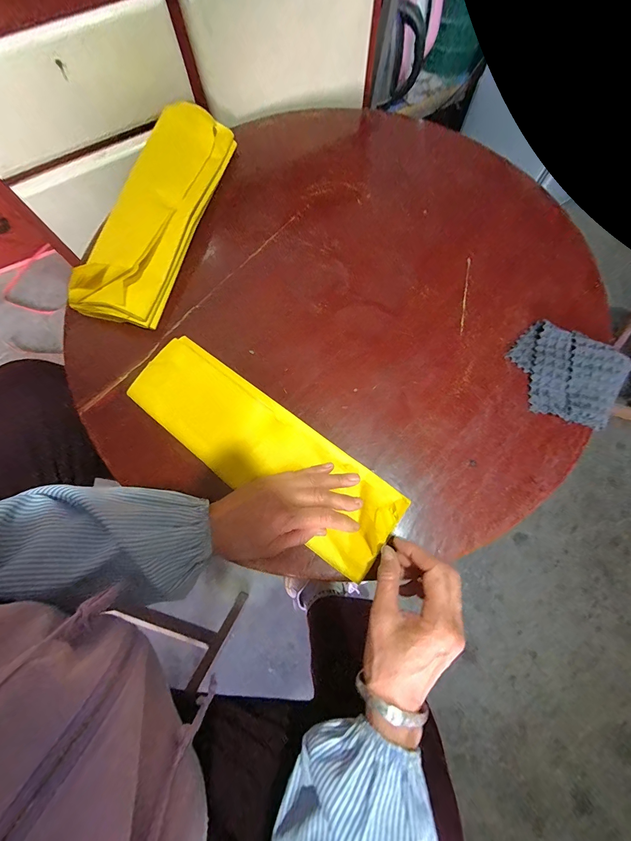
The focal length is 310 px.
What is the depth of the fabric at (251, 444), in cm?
36.4
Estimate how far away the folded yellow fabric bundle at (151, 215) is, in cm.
44.6
